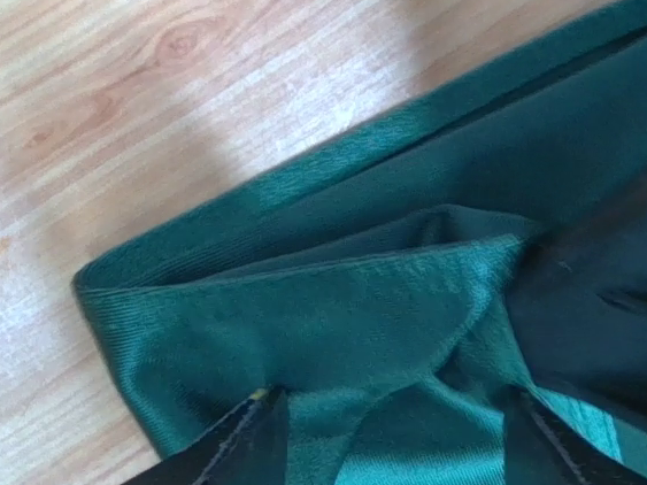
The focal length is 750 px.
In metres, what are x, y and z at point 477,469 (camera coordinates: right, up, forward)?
(0.033, -0.049, 0.155)

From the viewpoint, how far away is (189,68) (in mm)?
141

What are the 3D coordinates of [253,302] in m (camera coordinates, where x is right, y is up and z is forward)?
(-0.013, -0.011, 0.139)

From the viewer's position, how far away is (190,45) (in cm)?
14.0

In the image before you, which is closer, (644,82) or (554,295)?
(554,295)

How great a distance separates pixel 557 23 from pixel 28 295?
11.7 centimetres

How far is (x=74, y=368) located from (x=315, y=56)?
7.5cm

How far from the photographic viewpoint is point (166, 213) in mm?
144

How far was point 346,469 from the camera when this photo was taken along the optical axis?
0.501 feet

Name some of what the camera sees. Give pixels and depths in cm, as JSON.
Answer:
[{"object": "napkin", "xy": [395, 309], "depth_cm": 13.8}]

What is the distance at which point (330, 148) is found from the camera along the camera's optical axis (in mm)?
148

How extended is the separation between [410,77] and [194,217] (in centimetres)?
5.0

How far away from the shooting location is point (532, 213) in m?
0.153

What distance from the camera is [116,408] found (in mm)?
149

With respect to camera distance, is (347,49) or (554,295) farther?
(347,49)

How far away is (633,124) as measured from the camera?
0.509ft
